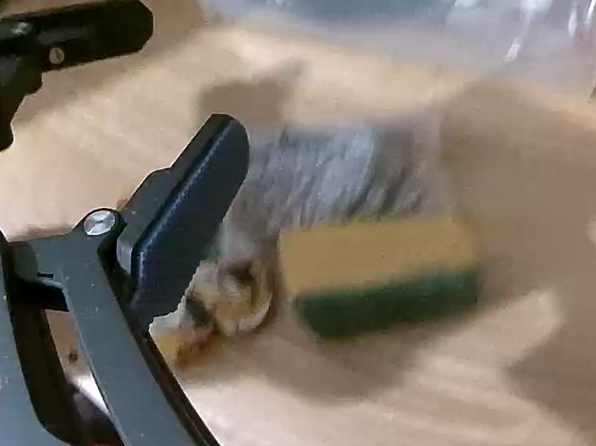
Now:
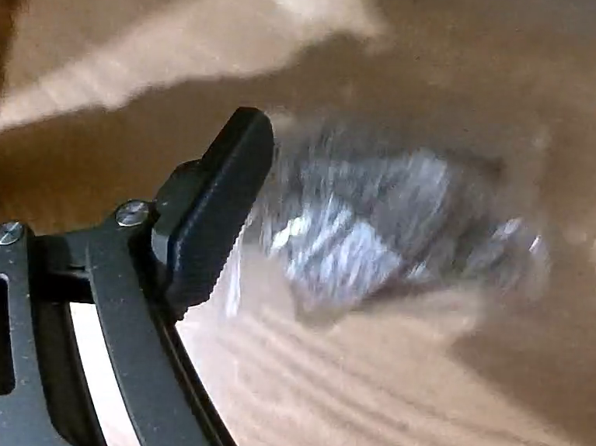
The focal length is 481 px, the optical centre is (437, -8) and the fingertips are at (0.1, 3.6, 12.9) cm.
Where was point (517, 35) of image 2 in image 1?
[422, 73]
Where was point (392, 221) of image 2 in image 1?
[331, 213]
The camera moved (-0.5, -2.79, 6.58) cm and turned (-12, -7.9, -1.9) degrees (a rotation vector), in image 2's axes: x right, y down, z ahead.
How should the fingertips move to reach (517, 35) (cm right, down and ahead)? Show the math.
Match in image 1: (422, 73)
Lens distortion: small
With the camera's turn undone = (422, 73) rotated by (12, 7.9, 1.9) degrees = (488, -28)
Parallax in y = -28 - 35 = -63 px
Pixels from centre = -28 - (-8) = -20 px
Depth = (focal length * move down - pixels from centre * move ahead) / parallax = (481 * (-2.79) - (-20) * 6.58) / (-63) = (-1341.99 - (-131.6)) / (-63) = -1210.39 / (-63) = 19.2 cm
Right of the camera = (x - centre x) * depth / focal length = (517 - 437) * 19.2 / 481 = 3.2 cm
Down from the camera = (y - centre y) * depth / focal length = (35 - (-8)) * 19.2 / 481 = 1.7 cm
From the fingertips = (right, down, depth) - fingertips = (3.2, 1.7, 19.2) - (0.1, 3.6, 12.9) = (3.1, -1.9, 6.3) cm
Between the fingers? no
